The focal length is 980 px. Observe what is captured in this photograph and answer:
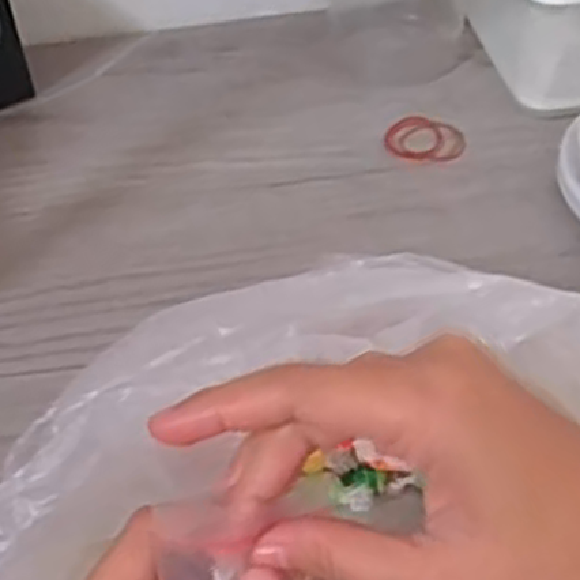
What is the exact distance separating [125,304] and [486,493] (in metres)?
0.315

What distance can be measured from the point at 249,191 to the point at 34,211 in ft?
0.407

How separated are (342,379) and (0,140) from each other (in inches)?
17.88

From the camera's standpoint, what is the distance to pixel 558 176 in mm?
544

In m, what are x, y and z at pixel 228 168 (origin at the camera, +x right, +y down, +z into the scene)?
(-0.037, -0.072, 0.586)

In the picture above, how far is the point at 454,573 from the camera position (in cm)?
22.7

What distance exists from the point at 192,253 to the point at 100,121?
0.151 m

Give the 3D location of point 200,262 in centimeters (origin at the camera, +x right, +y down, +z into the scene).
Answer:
(-4.8, -1.5, 52.8)

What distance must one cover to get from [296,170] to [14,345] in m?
0.192

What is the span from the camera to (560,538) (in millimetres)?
222

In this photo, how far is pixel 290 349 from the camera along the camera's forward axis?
31.7cm

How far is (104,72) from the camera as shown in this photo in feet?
2.223

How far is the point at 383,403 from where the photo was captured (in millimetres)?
225

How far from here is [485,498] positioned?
0.224m

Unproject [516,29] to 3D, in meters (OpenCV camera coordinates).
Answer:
(0.149, -0.171, 0.647)

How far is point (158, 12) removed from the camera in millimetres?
708

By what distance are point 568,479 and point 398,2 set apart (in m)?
0.508

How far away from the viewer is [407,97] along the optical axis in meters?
0.631
